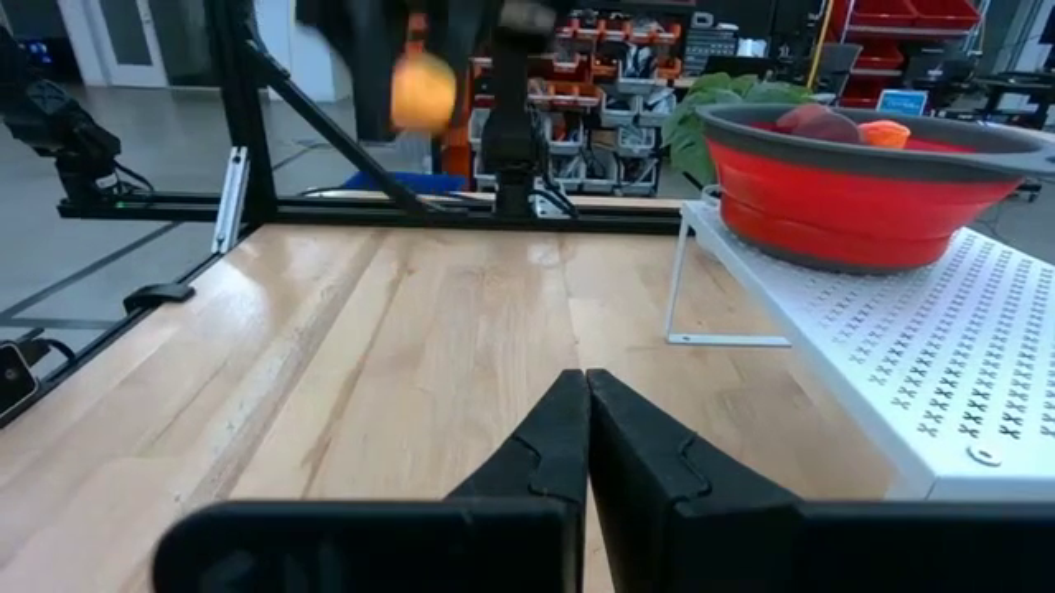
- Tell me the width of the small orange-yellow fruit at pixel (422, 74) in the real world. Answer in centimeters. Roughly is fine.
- 3 cm
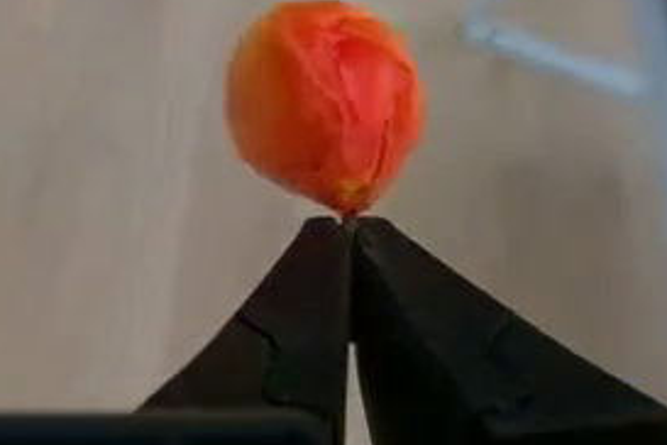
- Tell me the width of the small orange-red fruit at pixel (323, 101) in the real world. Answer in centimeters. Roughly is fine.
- 3 cm
